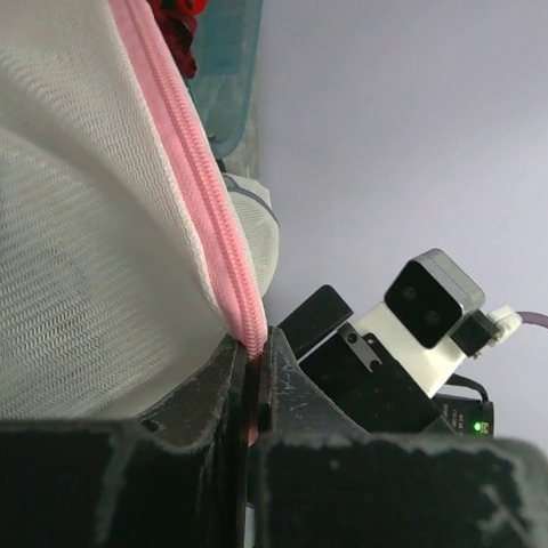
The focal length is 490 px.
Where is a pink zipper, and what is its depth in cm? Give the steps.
Position in the image: (155, 71)
Edge pixels: (177, 181), (216, 167)
Size in the image = √((216 − 177)² + (181 − 167)²) = 41 px
Real size ≈ 1.1 cm
Depth = focal length × real size / size in the image = 490 × 1.1 / 41 = 13.1 cm
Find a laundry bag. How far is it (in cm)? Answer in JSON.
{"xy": [27, 267], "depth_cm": 15.2}
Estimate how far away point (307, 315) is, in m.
0.271
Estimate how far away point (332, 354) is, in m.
0.278
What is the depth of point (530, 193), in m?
0.670
